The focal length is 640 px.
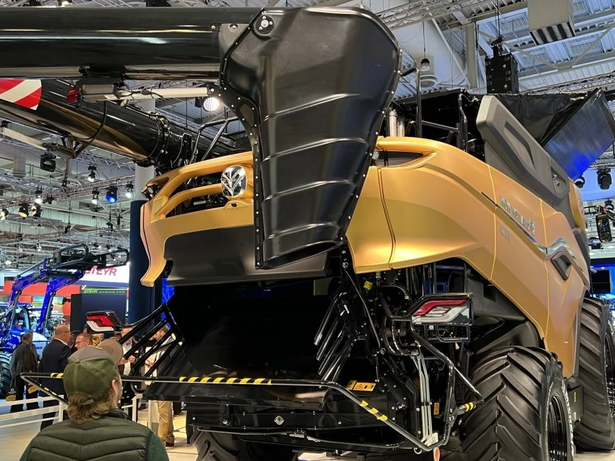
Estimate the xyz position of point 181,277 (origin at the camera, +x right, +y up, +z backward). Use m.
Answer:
(-0.78, -0.29, -3.91)

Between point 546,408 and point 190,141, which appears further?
point 190,141

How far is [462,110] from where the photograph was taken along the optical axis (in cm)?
433

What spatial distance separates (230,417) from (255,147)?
1.69m

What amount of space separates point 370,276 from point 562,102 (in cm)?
305

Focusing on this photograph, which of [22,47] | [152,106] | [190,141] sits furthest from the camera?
[152,106]

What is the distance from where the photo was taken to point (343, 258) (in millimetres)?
3525

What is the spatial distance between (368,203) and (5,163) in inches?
794

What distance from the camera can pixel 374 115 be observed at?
3.01m

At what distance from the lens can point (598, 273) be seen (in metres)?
9.06

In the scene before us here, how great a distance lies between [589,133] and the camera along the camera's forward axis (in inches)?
238

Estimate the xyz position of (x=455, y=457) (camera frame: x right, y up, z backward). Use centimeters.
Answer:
(142, -218, -612)

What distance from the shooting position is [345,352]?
3.45 meters

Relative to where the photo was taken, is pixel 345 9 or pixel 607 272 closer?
pixel 345 9

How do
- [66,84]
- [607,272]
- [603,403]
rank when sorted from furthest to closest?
[607,272], [603,403], [66,84]

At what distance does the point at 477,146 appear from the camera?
180 inches

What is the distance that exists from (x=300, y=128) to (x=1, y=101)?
1734 mm

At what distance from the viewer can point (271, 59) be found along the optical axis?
9.89 feet

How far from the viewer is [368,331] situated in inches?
141

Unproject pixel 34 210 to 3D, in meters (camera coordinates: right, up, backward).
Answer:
(-8.54, 0.62, -19.81)

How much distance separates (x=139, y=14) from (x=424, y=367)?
2.35 metres

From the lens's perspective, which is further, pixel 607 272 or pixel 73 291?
pixel 73 291

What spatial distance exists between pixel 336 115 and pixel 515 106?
2.88 metres
